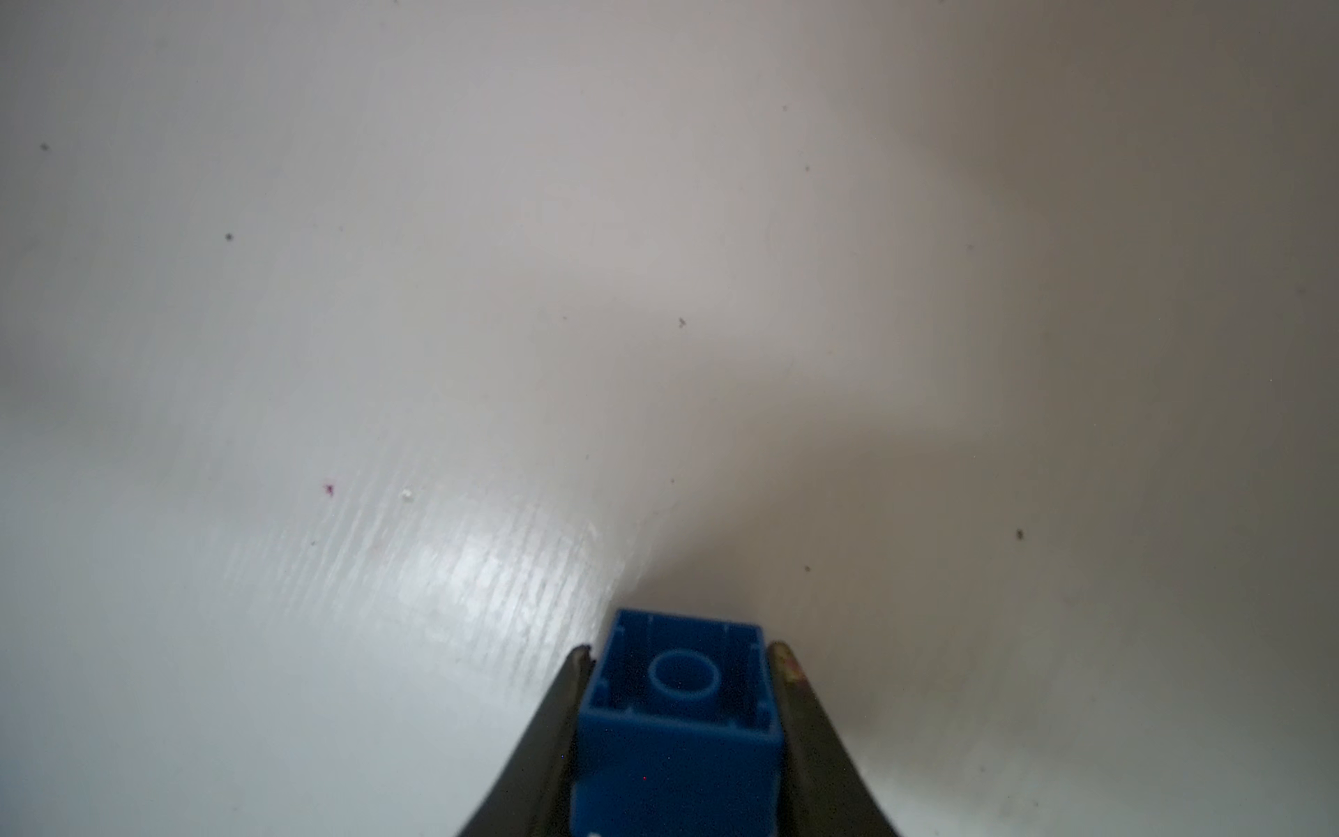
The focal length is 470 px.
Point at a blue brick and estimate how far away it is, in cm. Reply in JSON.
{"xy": [648, 794], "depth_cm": 7.3}
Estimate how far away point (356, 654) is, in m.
0.102
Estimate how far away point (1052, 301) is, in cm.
9.5
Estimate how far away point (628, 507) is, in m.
0.100
